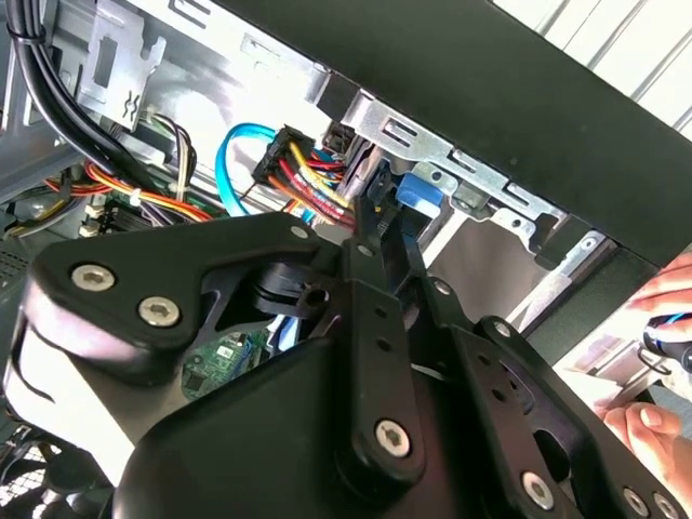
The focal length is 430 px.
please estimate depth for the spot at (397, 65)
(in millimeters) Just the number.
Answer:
119
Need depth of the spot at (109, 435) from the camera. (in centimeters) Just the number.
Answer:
6.4
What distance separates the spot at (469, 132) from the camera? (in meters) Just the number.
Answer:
0.127
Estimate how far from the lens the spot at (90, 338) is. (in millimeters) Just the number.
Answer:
67
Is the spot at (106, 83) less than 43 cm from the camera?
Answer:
yes
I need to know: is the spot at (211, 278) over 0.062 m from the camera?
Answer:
yes
